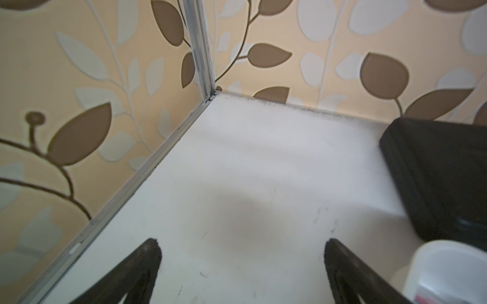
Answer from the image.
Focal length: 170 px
**Question:** Depth of the black case at pixel x=435, y=153 from the viewer?
**Answer:** approximately 245 mm

